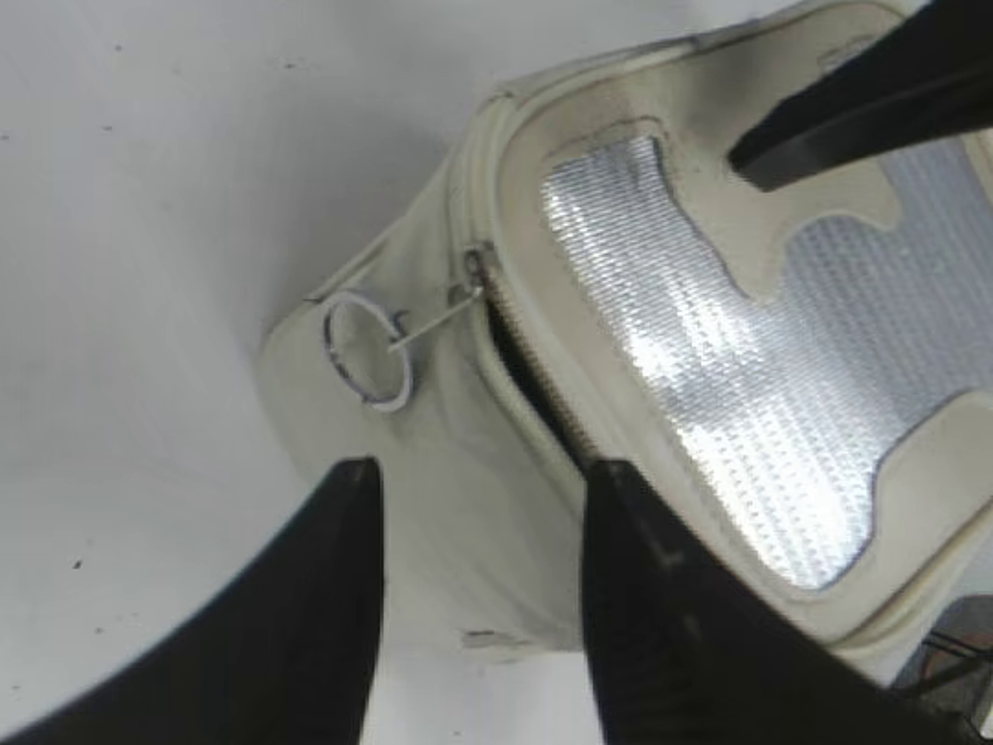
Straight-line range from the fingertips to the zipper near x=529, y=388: 62 millimetres.
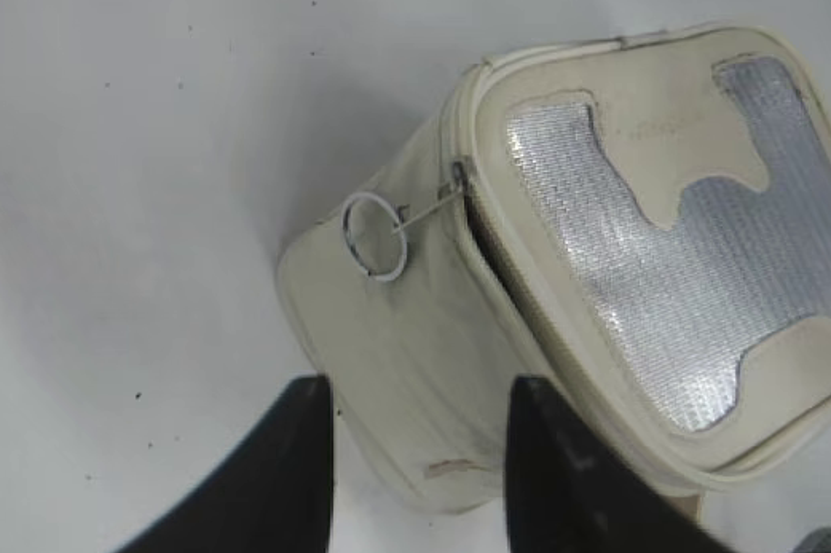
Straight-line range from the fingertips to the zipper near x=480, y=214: 109 millimetres.
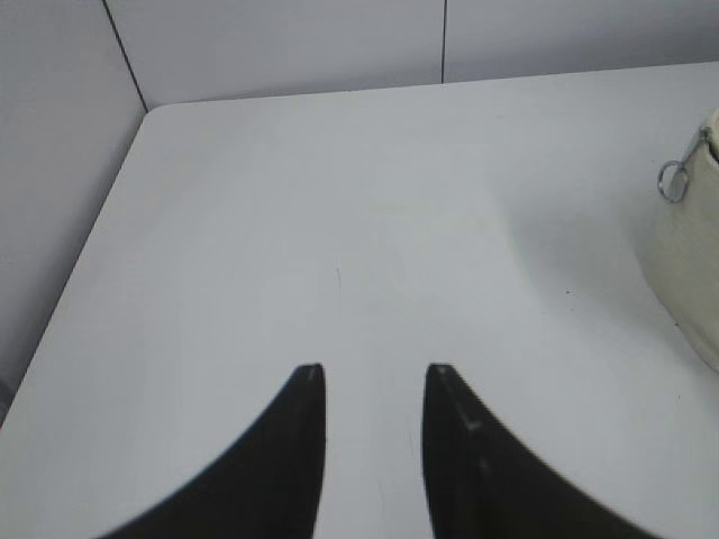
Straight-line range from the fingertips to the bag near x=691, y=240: 348 millimetres.
